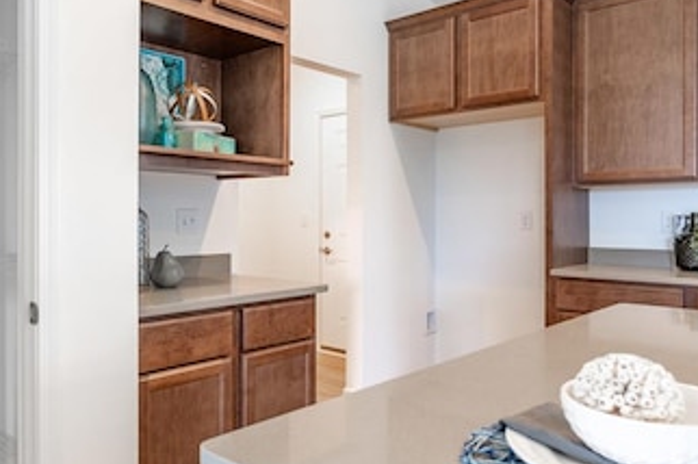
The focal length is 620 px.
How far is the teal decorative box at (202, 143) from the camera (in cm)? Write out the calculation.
Edge pixels: (175, 138), (236, 145)
Actual size ≈ 23.0 cm
Size in pixels = √((236 − 175)² + (145 − 138)²) = 61 px
Depth = focal length × actual size ÷ size in pixels = 620 × 23.0 ÷ 61 = 233.8 cm
